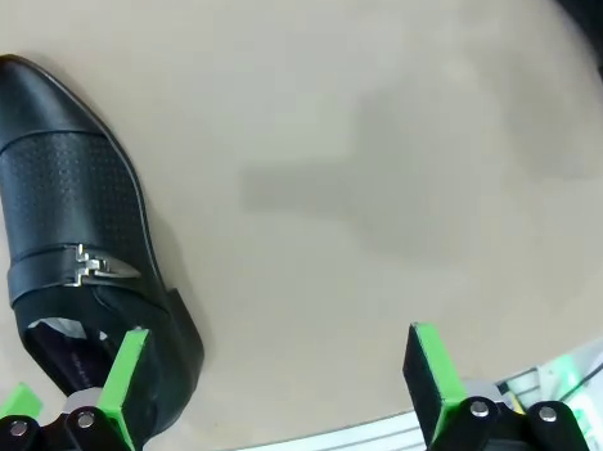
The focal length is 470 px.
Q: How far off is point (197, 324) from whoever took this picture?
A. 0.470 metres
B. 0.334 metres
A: B
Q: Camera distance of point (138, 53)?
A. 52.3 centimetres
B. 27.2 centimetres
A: B
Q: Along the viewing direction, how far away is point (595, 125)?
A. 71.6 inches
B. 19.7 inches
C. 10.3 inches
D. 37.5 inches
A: C
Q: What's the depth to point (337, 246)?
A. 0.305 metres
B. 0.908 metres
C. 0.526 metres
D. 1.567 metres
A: A
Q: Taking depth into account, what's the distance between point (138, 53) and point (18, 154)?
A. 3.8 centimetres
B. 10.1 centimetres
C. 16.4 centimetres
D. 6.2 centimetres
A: B
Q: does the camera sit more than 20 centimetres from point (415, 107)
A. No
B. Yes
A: B
